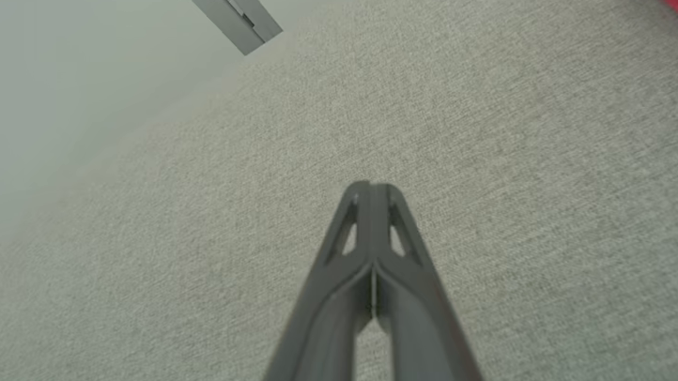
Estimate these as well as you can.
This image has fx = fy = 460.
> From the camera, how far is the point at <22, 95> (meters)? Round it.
roughly 0.75 m
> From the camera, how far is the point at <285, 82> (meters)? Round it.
roughly 0.32 m
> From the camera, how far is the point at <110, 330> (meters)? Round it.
roughly 0.26 m
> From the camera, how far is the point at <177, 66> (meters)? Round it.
roughly 0.74 m
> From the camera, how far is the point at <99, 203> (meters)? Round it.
roughly 0.38 m
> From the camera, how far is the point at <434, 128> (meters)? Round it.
roughly 0.21 m
